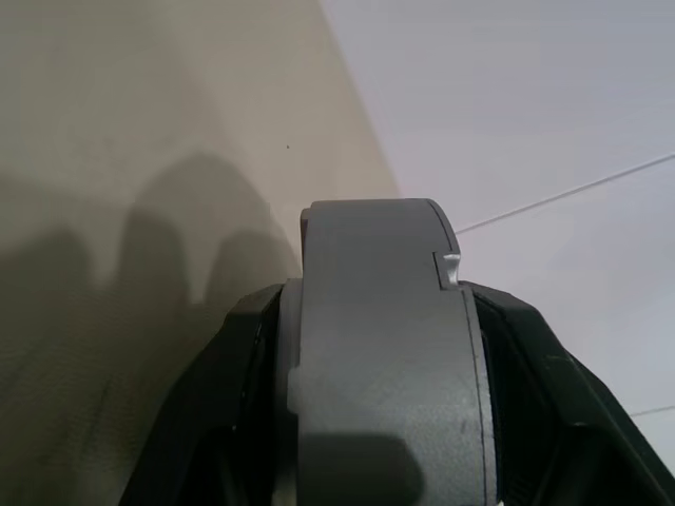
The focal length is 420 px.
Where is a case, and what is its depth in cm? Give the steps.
Pixel: (380, 369)
Opposite edges: (299, 356), (483, 351)
Apparent size = sqrt((483 - 299)**2 + (356 - 351)**2) = 184 px
True size ~ 3.0 cm
Distance from the camera = focal length * true size / apparent size = 420 * 3.0 / 184 = 6.8 cm
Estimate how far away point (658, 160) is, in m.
0.46
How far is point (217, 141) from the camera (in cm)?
13.9
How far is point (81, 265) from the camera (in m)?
0.08
